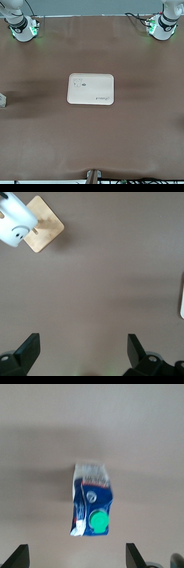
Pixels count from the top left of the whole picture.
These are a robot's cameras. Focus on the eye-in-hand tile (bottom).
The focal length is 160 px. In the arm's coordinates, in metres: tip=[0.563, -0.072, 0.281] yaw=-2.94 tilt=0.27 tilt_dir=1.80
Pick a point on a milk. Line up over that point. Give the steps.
Milk: at (91, 507)
Spot straight below the gripper: (80, 501)
Gap right in the picture: about 0.018 m
Gap up in the picture: about -0.008 m
Picture right, in the arm's axes = (cos(yaw), sin(yaw)) = (cos(-2.94), sin(-2.94)) = (-0.980, -0.200)
Picture up, in the arm's axes = (-sin(yaw), cos(yaw)) = (0.200, -0.980)
Move = gap right * picture right + gap up * picture up = 0.018 * (-0.980, -0.200) + (-0.008) * (0.200, -0.980) = (-0.019, 0.004) m
New position = tip + move = (0.563, -0.072) + (-0.019, 0.004) = (0.544, -0.068) m
Distance to move = sqrt((-0.019)^2 + 0.004^2) = 0.019 m
Lined up already (within 0.02 m)? 0.019 < 0.02, so yes
